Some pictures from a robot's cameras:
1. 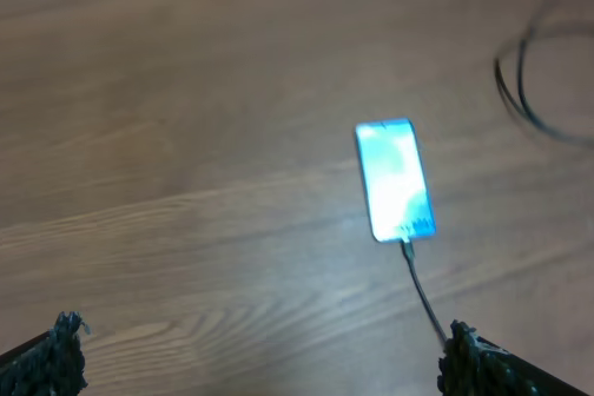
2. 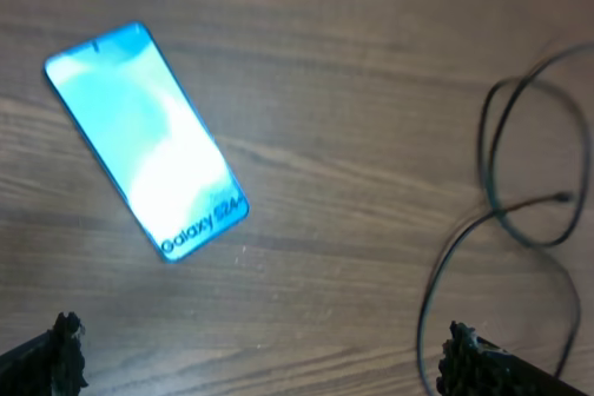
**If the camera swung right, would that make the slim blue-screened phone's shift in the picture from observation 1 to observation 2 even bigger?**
yes

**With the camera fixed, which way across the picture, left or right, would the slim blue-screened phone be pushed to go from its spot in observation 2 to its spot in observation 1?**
right

